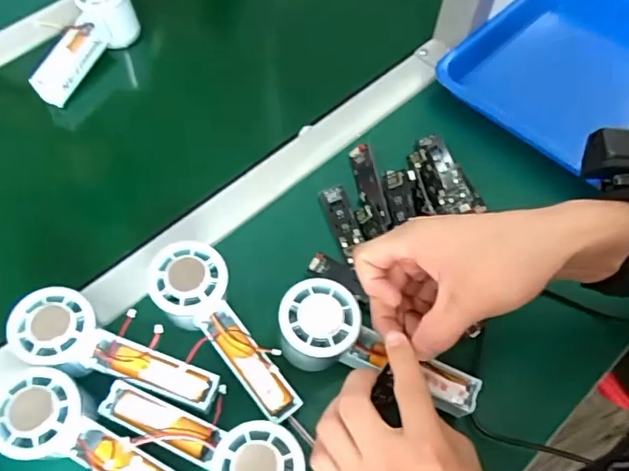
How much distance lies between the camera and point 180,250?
37.7cm

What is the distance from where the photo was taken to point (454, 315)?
30.5 cm

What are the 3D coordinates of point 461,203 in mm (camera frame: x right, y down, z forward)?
(132, -28, 468)

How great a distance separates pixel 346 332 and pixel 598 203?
0.177m

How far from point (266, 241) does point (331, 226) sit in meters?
0.060

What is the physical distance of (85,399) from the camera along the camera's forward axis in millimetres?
369

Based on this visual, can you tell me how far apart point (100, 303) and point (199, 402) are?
5.16 inches

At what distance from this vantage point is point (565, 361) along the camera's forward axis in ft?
1.337

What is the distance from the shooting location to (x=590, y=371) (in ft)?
1.317

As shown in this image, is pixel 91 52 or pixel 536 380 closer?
pixel 536 380

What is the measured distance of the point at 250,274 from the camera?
1.431 feet

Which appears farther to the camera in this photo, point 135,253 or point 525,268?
point 135,253

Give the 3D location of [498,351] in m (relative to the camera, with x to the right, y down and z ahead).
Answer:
(0.148, 0.095, 0.412)

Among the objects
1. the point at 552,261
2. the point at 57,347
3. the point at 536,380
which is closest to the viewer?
the point at 552,261

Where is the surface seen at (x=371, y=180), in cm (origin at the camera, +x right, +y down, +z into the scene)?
(5.2, -4.9, 47.2)

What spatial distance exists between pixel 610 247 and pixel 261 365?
0.768 feet

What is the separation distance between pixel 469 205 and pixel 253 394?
0.840ft

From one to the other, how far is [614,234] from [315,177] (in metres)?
0.254

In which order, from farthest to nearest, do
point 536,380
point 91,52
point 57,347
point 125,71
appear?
1. point 125,71
2. point 91,52
3. point 536,380
4. point 57,347

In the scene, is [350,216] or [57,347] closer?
[57,347]

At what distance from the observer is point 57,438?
31.3 cm

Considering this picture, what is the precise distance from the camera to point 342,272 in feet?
1.423

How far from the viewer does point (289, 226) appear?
0.458 meters
